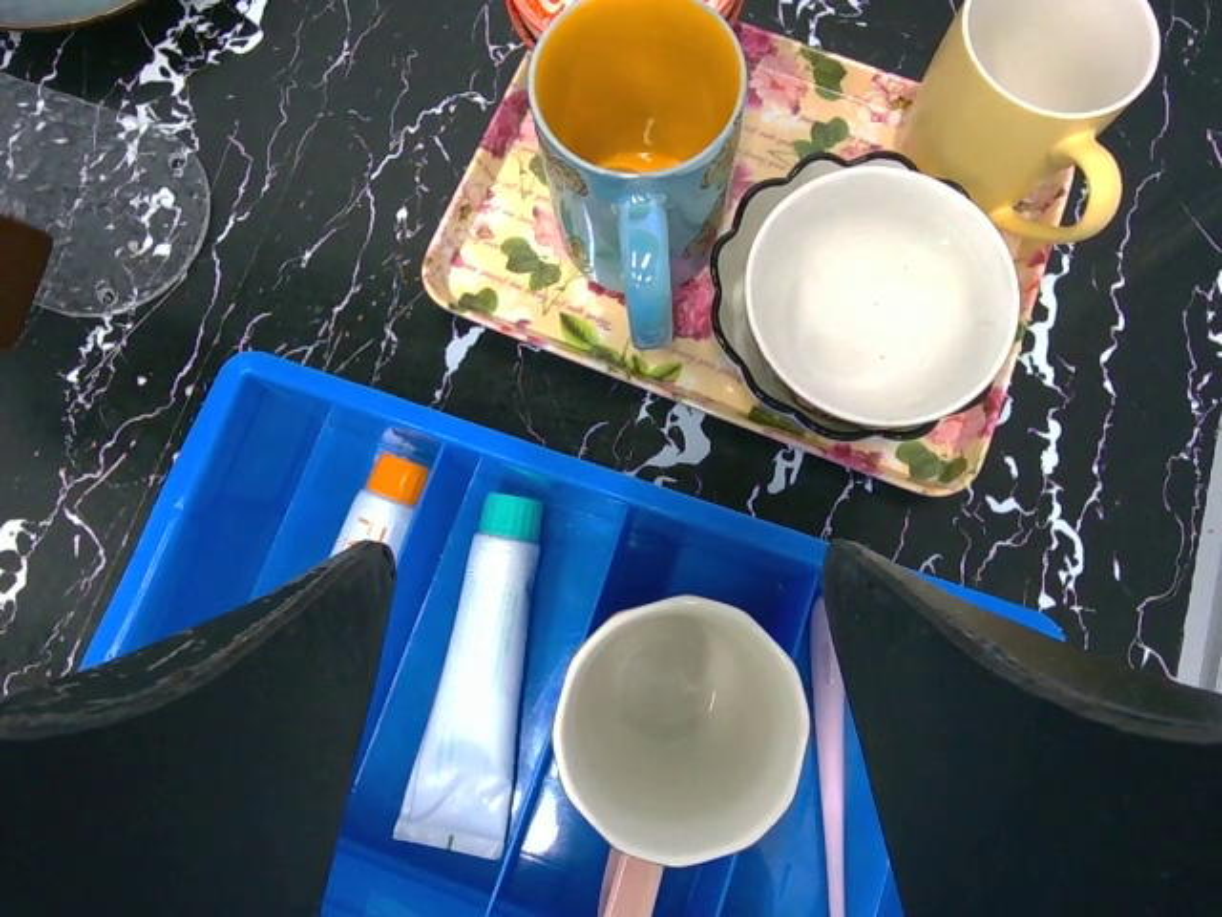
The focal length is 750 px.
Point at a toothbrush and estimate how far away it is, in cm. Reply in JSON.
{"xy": [821, 669], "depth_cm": 34.2}
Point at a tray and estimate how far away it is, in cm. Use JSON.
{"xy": [816, 100], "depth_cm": 41.1}
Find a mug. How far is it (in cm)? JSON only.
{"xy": [638, 81], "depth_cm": 33.0}
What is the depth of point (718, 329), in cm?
33.6
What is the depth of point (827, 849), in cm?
33.1
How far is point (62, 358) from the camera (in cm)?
39.4
